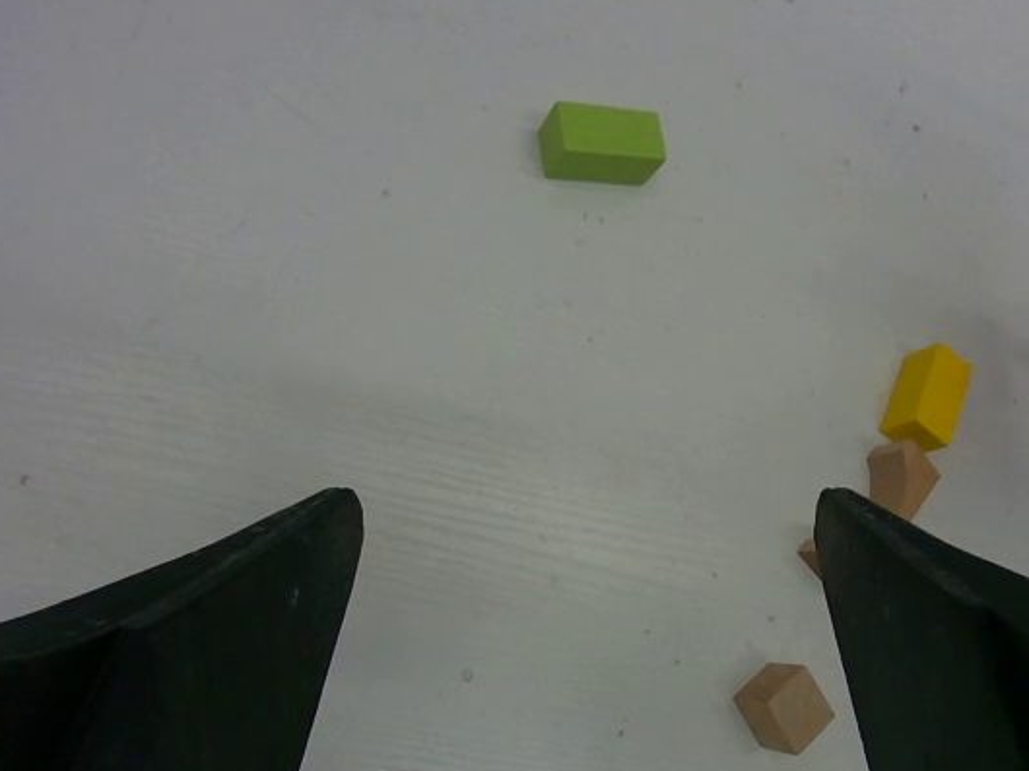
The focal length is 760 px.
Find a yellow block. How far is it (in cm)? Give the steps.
Location: (934, 377)
Edges: (913, 440), (945, 344)
Size in pixels = √((945 - 913)² + (440 - 344)²) = 101 px
True size ≈ 5.1 cm
Depth = focal length × true size / size in pixels = 760 × 5.1 / 101 = 38.4 cm
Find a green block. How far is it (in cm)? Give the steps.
Location: (591, 140)
Edges: (540, 138), (664, 148)
Size in pixels = √((664 - 540)² + (148 - 138)²) = 124 px
True size ≈ 5.4 cm
Depth = focal length × true size / size in pixels = 760 × 5.4 / 124 = 33.1 cm
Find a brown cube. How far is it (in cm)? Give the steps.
Location: (785, 707)
Edges: (761, 671), (807, 745)
Size in pixels = √((807 - 761)² + (745 - 671)²) = 87 px
True size ≈ 3.3 cm
Depth = focal length × true size / size in pixels = 760 × 3.3 / 87 = 28.8 cm
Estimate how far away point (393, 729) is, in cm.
25.2
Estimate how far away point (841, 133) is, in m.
0.413
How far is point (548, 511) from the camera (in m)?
0.292
